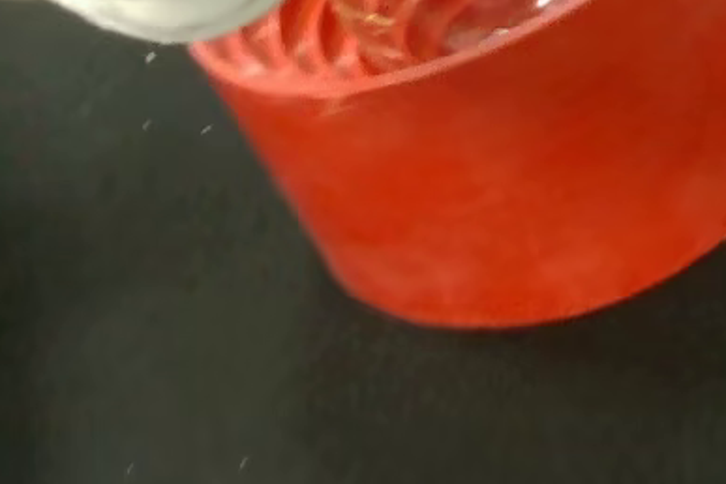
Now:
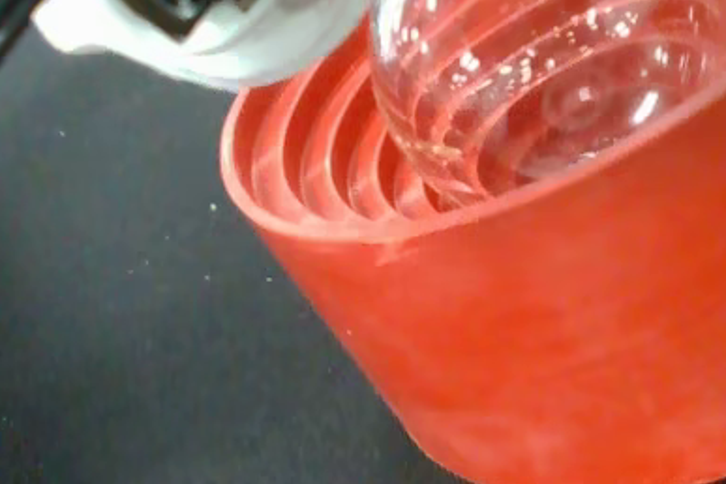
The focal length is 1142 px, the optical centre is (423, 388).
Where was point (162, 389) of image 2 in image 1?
[106, 226]
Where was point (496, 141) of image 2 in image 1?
[421, 14]
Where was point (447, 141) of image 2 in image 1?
[380, 12]
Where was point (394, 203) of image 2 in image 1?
[332, 65]
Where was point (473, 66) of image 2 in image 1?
out of view
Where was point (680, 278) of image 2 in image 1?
[564, 141]
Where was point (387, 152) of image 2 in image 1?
[325, 19]
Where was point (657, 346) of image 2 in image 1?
[544, 197]
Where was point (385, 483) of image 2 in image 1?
[312, 311]
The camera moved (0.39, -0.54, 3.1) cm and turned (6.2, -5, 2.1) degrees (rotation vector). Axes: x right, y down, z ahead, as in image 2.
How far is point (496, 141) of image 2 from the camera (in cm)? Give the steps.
Match in image 1: (421, 14)
Lens distortion: small
Without the rotation = (421, 14) rotated by (-6.2, 5, -2.1) degrees = (508, 144)
Shift in x = 508 - 496 = 12 px
Pixels from centre = 508 - 423 = 85 px
Depth = (focal length * move right - pixels from centre * move ahead) / shift = (1142 * 0.39 - 85 * 3.1) / 12 = (445.38 - 263.5) / 12 = 181.88 / 12 = 15.2 cm
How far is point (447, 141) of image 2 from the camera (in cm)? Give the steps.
Match in image 1: (380, 12)
Lens distortion: small
Without the rotation = (380, 12) rotated by (-6.2, 5, -2.1) degrees = (468, 145)
Shift in x = 468 - 447 = 21 px
Pixels from centre = 468 - 423 = 45 px
Depth = (focal length * move right - pixels from centre * move ahead) / shift = (1142 * 0.39 - 45 * 3.1) / 21 = (445.38 - 139.5) / 21 = 305.88 / 21 = 14.6 cm
